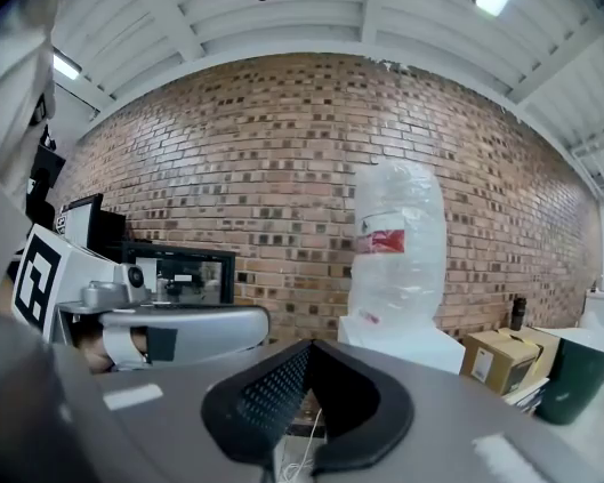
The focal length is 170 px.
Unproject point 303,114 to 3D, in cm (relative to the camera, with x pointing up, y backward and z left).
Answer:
(67.3, -81.9, 0.2)

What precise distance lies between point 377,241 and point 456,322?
776 millimetres

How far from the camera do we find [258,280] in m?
0.751

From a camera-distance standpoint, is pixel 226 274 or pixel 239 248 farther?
pixel 239 248

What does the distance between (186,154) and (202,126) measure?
0.658ft

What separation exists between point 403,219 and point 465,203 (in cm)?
73.8

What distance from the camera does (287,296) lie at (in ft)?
2.399

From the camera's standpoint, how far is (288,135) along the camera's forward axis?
2.665 ft

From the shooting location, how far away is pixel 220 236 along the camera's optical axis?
791mm

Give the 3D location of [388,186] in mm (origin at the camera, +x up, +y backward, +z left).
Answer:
(136, -381, -206)

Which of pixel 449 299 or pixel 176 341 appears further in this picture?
pixel 449 299

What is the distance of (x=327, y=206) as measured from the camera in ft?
2.480

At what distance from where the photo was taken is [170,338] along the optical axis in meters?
0.074

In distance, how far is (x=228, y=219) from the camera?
79.5cm

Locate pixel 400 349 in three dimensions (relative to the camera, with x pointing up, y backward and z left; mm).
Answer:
(-232, -295, -211)

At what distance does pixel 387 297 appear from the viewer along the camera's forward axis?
353 millimetres

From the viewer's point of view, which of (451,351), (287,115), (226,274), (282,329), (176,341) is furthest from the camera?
(287,115)

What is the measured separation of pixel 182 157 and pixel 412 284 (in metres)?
1.245

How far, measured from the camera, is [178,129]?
90.4 cm

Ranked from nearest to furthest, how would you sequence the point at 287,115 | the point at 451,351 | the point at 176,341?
the point at 176,341, the point at 451,351, the point at 287,115

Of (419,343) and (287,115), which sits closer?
(419,343)

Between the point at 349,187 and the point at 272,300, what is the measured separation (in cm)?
61.7

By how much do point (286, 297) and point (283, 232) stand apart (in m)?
0.287
